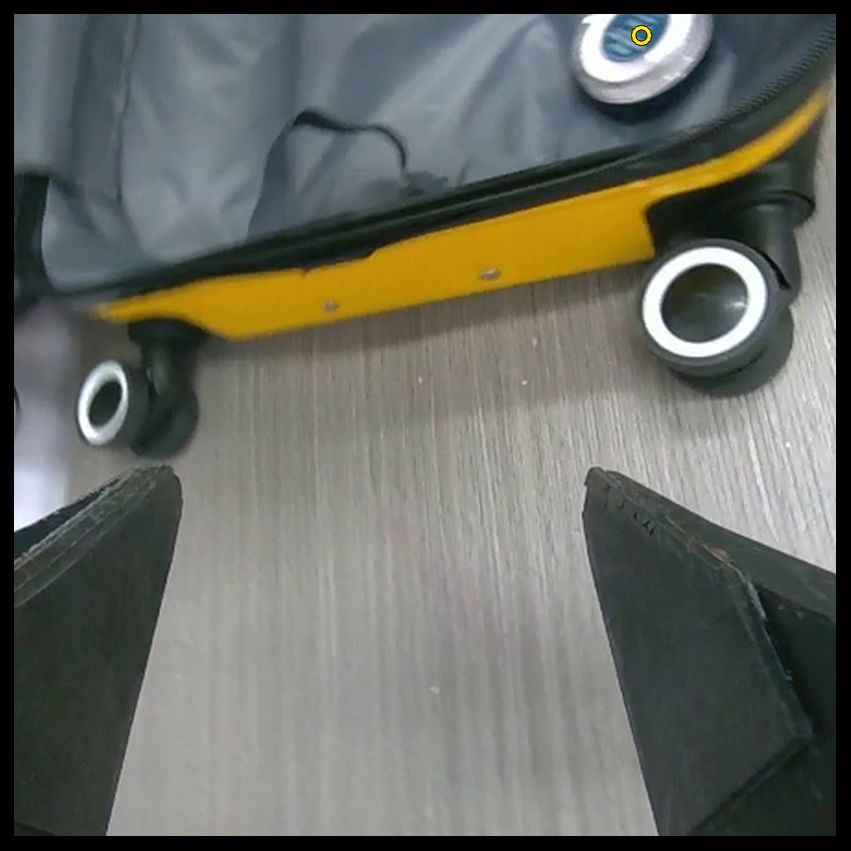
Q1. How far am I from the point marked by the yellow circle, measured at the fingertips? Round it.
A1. The Euclidean distance from the gripper fingertips to the point marked by the yellow circle is 30 centimetres.

